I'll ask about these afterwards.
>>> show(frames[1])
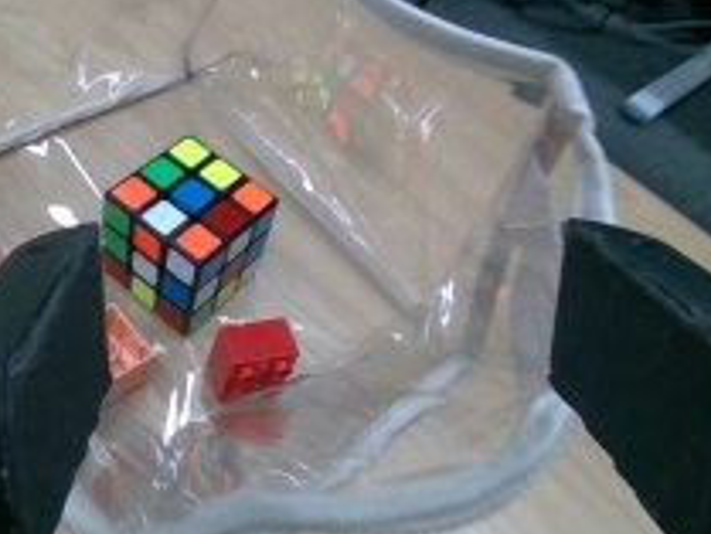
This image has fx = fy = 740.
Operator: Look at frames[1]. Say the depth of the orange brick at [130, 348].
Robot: Close to 31.1 centimetres.
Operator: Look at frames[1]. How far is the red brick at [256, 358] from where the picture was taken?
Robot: The red brick at [256, 358] sits about 30.9 centimetres away.
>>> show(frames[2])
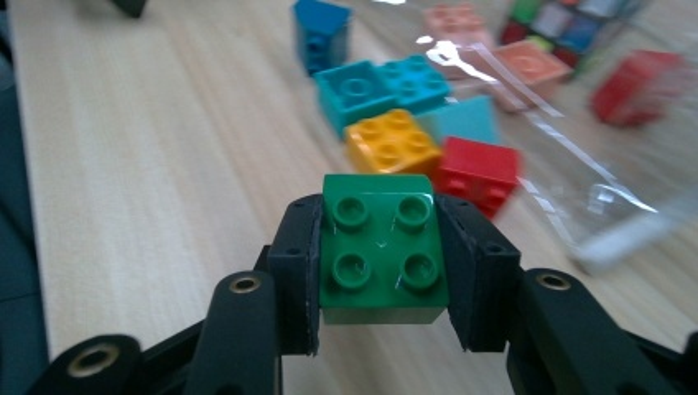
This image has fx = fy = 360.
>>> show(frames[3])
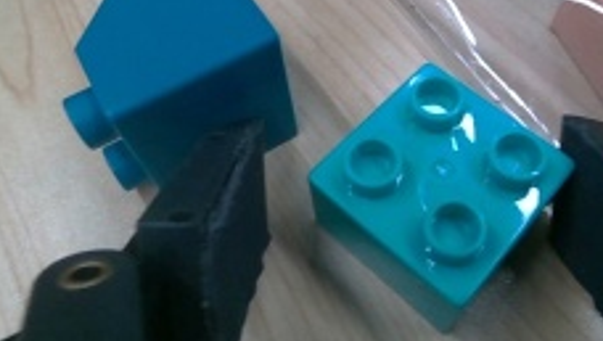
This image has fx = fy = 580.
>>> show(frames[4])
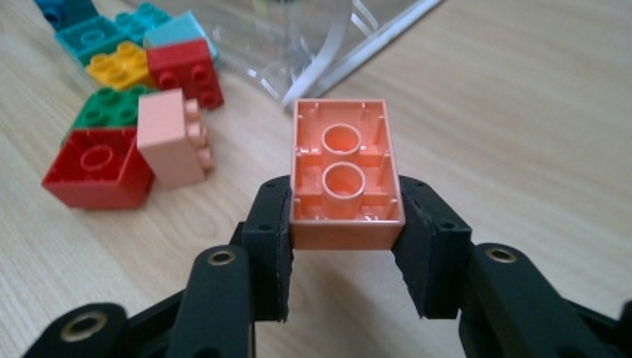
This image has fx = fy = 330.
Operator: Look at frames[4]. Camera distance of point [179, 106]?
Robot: 14.4 centimetres, roughly.
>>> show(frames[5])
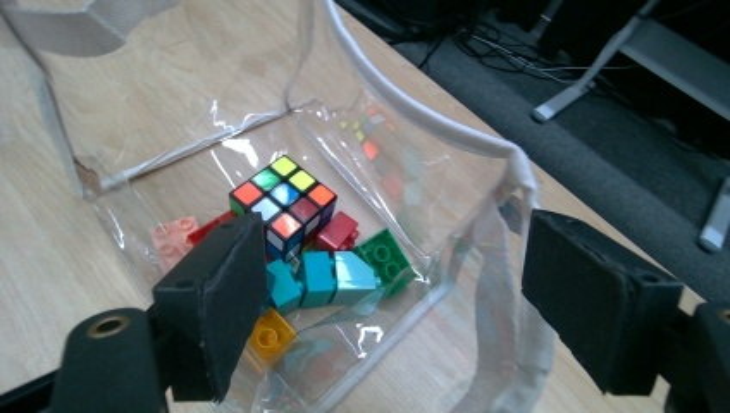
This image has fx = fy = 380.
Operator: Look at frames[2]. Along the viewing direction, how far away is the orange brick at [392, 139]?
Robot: Roughly 16.3 centimetres from the viewpoint.
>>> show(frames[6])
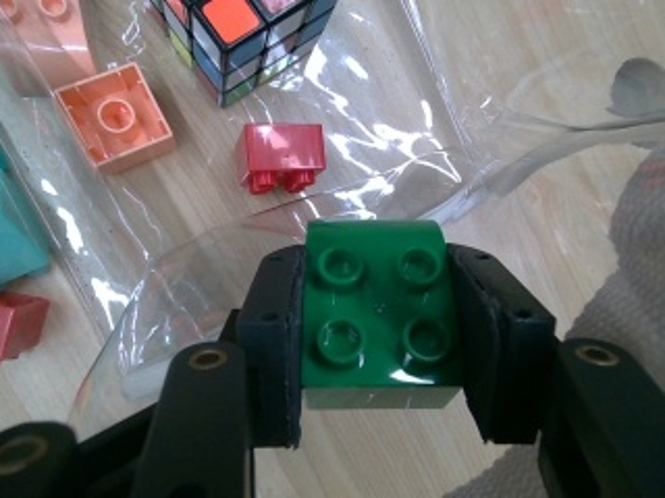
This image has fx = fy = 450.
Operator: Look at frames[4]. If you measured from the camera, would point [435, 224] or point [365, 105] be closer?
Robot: Point [435, 224] is closer.
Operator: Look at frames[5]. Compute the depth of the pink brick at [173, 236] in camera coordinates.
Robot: 27.2 centimetres, roughly.
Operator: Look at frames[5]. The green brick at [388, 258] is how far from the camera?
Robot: I'd say 30.5 centimetres.
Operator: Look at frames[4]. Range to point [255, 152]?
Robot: I'd estimate 16.8 centimetres.
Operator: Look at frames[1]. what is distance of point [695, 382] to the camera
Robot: Around 7.7 centimetres.
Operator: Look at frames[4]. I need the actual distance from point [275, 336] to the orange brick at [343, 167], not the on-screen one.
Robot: About 6.9 centimetres apart.
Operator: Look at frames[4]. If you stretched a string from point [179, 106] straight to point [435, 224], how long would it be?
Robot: Approximately 12.1 centimetres.
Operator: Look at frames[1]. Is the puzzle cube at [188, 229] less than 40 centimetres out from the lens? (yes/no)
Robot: yes
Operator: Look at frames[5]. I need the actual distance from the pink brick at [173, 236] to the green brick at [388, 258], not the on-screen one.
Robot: Approximately 16.3 centimetres.
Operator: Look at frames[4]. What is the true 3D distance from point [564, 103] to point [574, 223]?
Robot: It's about 8.4 centimetres.
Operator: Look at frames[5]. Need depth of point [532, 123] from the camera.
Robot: The depth is 156.8 centimetres.
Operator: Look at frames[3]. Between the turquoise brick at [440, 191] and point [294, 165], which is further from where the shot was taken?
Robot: It would be point [294, 165].
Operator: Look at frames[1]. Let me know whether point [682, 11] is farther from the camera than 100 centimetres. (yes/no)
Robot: yes
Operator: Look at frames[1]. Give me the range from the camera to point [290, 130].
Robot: Around 43.5 centimetres.
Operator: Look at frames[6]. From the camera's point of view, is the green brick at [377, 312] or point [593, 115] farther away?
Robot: That's point [593, 115].
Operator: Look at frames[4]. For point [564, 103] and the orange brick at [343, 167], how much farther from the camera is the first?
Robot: Approximately 9.6 centimetres.
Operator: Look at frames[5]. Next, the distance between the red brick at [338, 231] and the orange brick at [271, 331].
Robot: I'd say 8.8 centimetres.
